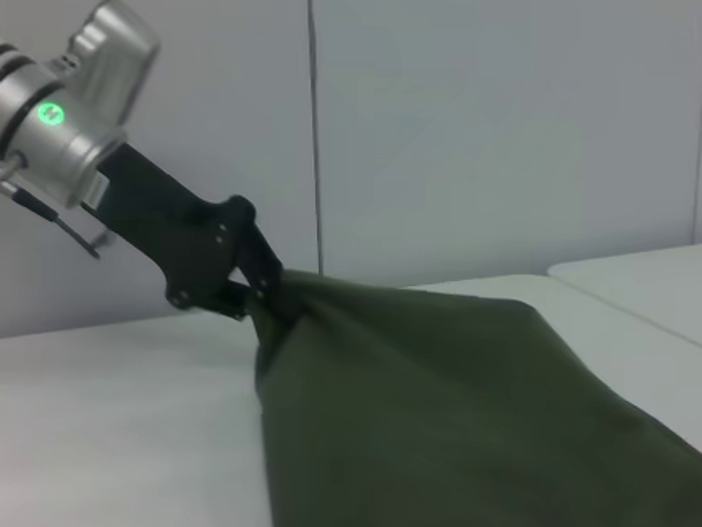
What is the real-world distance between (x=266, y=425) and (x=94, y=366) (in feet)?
0.57

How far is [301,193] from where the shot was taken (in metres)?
0.82

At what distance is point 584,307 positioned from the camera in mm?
778

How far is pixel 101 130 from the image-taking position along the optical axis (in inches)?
22.73

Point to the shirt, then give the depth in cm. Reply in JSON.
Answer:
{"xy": [505, 469], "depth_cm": 48.0}

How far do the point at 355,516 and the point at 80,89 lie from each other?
1.044ft

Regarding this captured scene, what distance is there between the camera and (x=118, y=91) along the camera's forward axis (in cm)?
61.9

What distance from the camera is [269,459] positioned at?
0.52 metres

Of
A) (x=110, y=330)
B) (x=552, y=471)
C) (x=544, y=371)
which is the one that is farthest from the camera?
(x=110, y=330)

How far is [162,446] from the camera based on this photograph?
55.3 centimetres

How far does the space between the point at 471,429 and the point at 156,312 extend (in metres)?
0.36

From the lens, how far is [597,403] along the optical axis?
1.763ft

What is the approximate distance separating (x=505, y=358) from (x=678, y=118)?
1.486 feet

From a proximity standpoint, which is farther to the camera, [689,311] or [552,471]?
[689,311]

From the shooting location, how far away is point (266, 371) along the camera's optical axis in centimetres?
62.9

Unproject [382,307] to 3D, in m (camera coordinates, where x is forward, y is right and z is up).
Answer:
(0.636, 0.021, -0.029)

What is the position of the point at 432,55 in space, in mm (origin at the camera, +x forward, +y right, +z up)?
(833, 70, 177)
